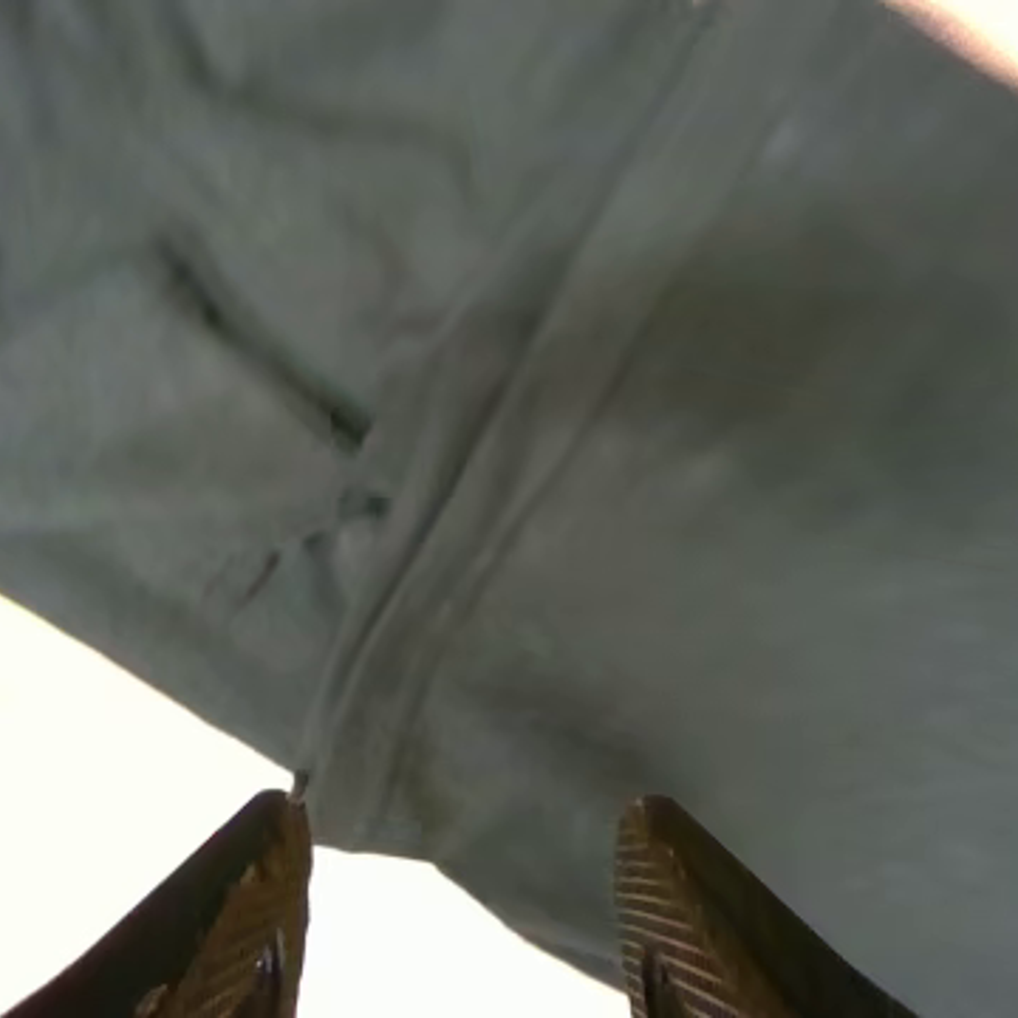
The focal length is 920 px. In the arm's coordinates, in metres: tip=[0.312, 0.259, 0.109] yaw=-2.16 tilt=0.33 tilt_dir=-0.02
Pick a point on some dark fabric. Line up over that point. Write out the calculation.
Dark fabric: at (575, 383)
Spot straight below the gripper: (559, 578)
Gap right in the picture: about 0.003 m
Gap up in the picture: about 0.045 m
Picture right, in the arm's axes = (cos(yaw), sin(yaw)) = (cos(-2.16), sin(-2.16)) = (-0.556, -0.831)
Picture up, in the arm's axes = (-sin(yaw), cos(yaw)) = (0.831, -0.556)
Move = gap right * picture right + gap up * picture up = 0.003 * (-0.556, -0.831) + 0.045 * (0.831, -0.556) = (0.036, -0.028) m
New position = tip + move = (0.312, 0.259) + (0.036, -0.028) = (0.348, 0.231) m
Length of the move = sqrt(0.036^2 + (-0.028)^2) = 0.046 m
Lined up already (within 0.02 m)? 0.046 >= 0.02, so no
